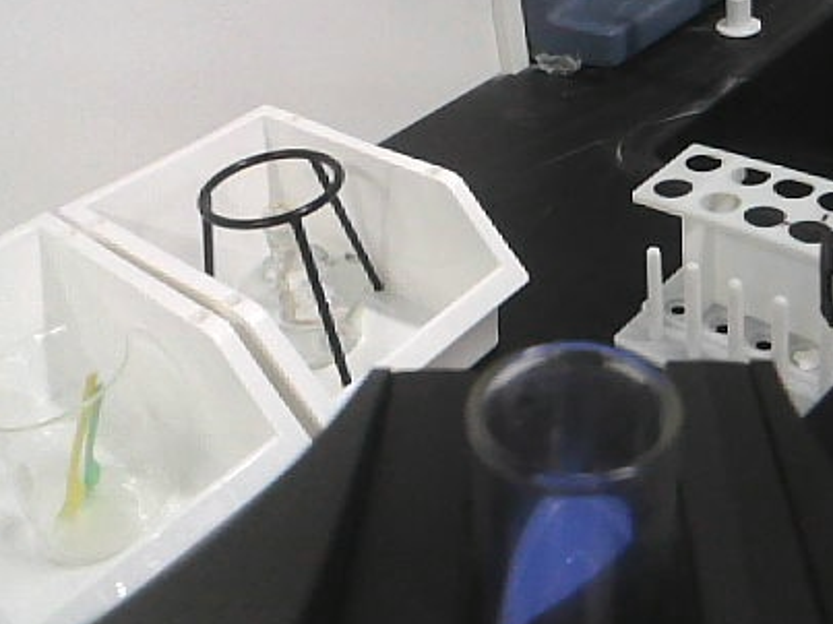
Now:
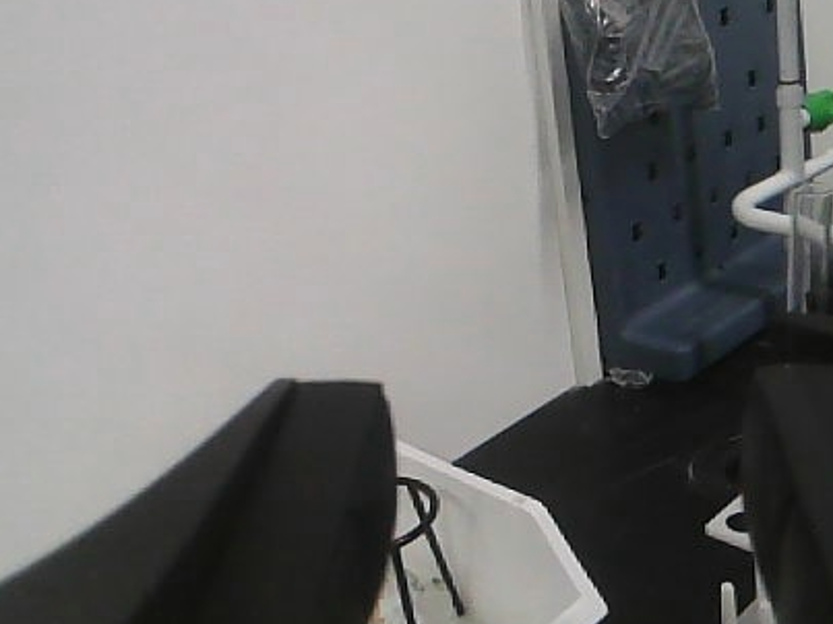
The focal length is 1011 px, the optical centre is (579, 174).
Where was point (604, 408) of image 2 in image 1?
[530, 94]
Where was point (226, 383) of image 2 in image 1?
[98, 54]
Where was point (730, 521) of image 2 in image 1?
[658, 188]
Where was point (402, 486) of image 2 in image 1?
[303, 159]
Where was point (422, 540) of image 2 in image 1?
[328, 212]
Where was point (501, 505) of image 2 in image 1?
[414, 176]
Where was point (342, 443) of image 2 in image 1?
on the gripper
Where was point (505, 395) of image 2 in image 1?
[423, 81]
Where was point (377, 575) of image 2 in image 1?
on the gripper
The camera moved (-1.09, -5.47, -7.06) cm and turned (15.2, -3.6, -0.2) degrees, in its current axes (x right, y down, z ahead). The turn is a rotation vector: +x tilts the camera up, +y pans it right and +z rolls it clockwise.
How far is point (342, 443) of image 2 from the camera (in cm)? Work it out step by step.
In image 1: it moves with the camera, so can't triangulate
Depth by eye ≈ 10.8 cm
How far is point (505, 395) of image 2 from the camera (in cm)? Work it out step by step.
In image 1: (423, 81)
Lens distortion: small
Corrected for the turn = (423, 81) rotated by (-15.2, 3.6, 0.2) degrees = (486, 351)
Shift in y = 351 - 395 = -44 px
Pixels from centre = 351 - 174 = 177 px
Depth = (focal length · move down - pixels from centre · move ahead) / shift = (1011 · (-5.47) - 177 · (-7.06)) / (-44) = (-5530.17 - (-1249.62)) / (-44) = -4280.55 / (-44) = 97.3 cm
